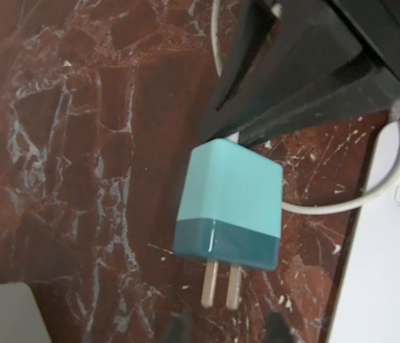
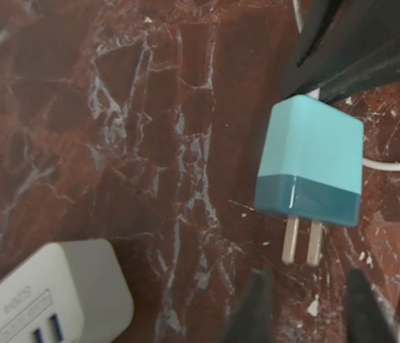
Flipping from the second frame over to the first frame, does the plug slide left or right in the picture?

left

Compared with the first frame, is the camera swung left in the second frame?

yes

